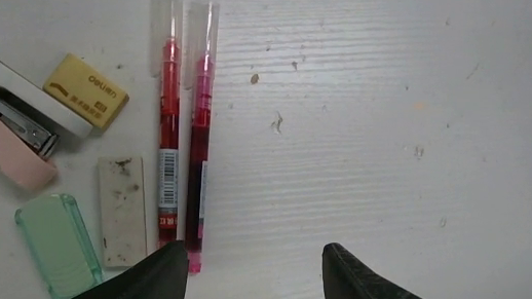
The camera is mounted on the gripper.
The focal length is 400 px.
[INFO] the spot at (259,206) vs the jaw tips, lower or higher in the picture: higher
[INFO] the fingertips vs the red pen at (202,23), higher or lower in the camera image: lower
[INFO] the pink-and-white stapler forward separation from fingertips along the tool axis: 0.059 m
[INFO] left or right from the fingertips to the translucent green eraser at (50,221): left
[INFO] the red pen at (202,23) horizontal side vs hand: left
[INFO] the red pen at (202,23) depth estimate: 0.212 m
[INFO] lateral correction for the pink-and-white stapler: 0.108 m left
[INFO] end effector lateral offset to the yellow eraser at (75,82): 0.085 m left
